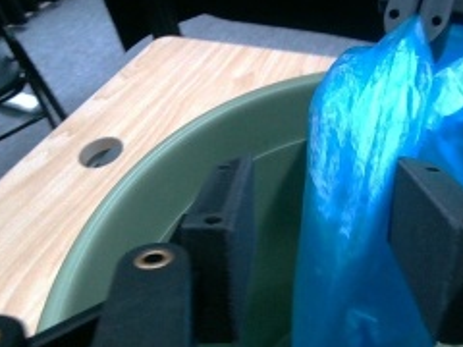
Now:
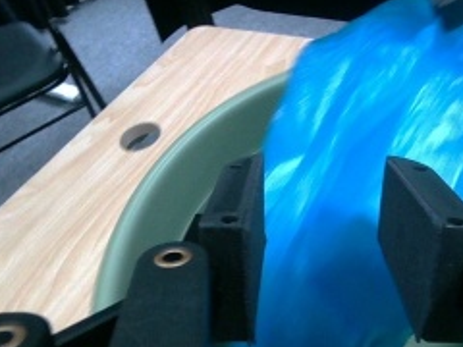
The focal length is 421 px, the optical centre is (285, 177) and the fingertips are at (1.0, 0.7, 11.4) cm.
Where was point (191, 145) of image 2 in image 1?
[161, 159]
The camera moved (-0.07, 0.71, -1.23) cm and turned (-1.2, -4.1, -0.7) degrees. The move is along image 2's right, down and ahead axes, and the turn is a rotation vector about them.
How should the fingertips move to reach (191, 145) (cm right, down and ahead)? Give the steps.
Same point in image 1: (161, 159)
Lens distortion: small
Corrected for the turn = (161, 159) rotated by (1.2, 4.1, 0.7) degrees = (193, 149)
Shift in y = 149 - 145 = 4 px, too small to triangulate
Depth by eye ~ 18.1 cm
Right of the camera = (x - centre x) * depth / focal length = (191 - 285) * 18.1 / 421 = -4.0 cm
Down from the camera = (y - centre y) * depth / focal length = (145 - 177) * 18.1 / 421 = -1.4 cm
Offset = (right, down, depth) - fingertips = (-4.0, -1.4, 18.1) - (1.0, 0.7, 11.4) = (-5.0, -2.1, 6.7) cm
Between the fingers? no
